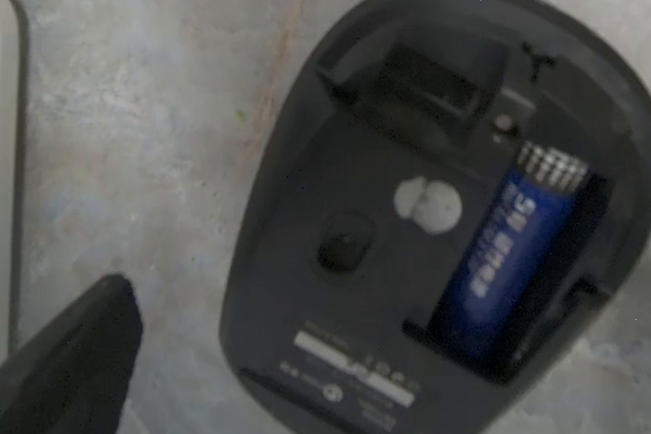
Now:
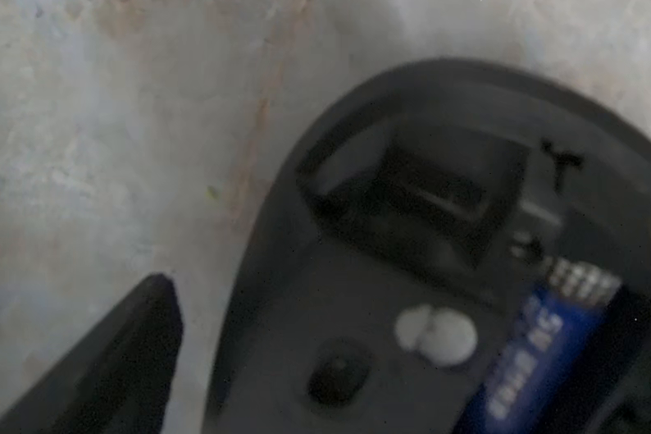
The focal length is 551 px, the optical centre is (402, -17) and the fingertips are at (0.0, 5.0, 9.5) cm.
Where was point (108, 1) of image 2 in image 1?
out of view
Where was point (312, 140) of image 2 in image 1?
[330, 40]
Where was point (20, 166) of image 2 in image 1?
[78, 87]
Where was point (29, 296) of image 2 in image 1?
[80, 204]
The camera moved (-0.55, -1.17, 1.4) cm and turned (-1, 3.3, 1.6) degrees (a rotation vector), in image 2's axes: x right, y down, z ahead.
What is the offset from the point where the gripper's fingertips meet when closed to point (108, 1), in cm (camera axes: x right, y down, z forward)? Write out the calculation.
In image 1: out of view, so can't triangulate
Estimated depth ≈ 10.2 cm
Right of the camera = (x − centre x) × depth / focal length = (108 − 402) × 10.2 / 551 = -5.4 cm
Down from the camera = (y − centre y) × depth / focal length = (1 − (-17)) × 10.2 / 551 = 0.3 cm
Offset = (right, down, depth) − fingertips = (-5.4, 0.3, 10.2) − (0.0, 5.0, 9.5) = (-5.4, -4.7, 0.7) cm
Between the fingers? no
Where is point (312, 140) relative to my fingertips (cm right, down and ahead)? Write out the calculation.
In image 1: (330, 40)
Lens distortion: small
Without the rotation = (330, 40) rotated by (1, -3.3, -1.6) degrees = (299, 33)
Parallax in y = 33 − 140 = -107 px
Pixels from centre = 33 − (-17) = 50 px
Depth = (focal length × move down − pixels from centre × move ahead) / parallax = (551 × (-1.17) − 50 × 1.4) / (-107) = (-644.67 − 70) / (-107) = -714.67 / (-107) = 6.7 cm
Right of the camera = (x − centre x) × depth / focal length = (312 − 402) × 6.7 / 551 = -1.1 cm
Down from the camera = (y − centre y) × depth / focal length = (140 − (-17)) × 6.7 / 551 = 1.9 cm
Offset = (right, down, depth) − fingertips = (-1.1, 1.9, 6.7) − (0.0, 5.0, 9.5) = (-1.1, -3.1, -2.8) cm
Between the fingers? no
